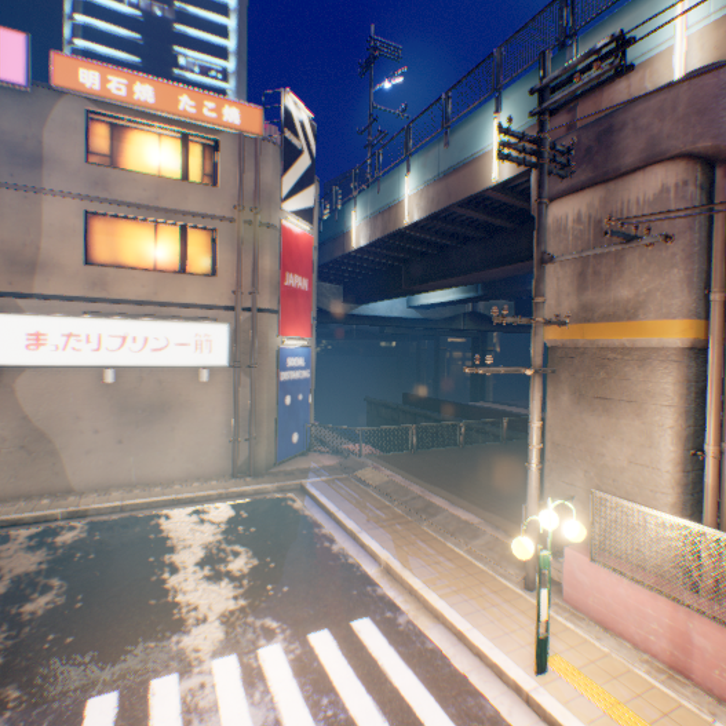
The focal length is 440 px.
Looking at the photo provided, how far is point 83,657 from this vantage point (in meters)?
6.84

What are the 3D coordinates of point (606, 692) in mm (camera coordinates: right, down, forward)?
(3223, 4328, 5727)

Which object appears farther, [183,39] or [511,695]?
[183,39]

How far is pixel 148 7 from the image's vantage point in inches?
1512

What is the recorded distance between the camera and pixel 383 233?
1884cm

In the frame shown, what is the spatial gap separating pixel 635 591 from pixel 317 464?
12.0 meters

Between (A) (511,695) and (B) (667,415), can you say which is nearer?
(A) (511,695)

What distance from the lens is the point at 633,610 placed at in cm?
660

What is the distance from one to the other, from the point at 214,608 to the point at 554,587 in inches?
246

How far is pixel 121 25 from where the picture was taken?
37665 mm

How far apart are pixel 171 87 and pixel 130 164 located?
9.05ft

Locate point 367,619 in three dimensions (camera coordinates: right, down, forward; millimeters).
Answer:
(90, 4415, 7713)

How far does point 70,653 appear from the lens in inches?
273

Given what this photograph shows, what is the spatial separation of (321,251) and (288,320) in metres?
10.2

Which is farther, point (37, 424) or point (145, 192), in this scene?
point (145, 192)

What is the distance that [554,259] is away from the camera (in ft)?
25.1

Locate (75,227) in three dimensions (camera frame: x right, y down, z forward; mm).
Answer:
(-8426, -3997, 13359)

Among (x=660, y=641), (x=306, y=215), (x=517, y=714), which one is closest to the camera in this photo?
(x=517, y=714)

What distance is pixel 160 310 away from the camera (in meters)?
14.4

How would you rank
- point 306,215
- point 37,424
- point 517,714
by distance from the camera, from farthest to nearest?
point 306,215
point 37,424
point 517,714

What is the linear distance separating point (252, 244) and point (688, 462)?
13773 mm

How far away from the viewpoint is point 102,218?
14136mm

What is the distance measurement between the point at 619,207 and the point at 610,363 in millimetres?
3041
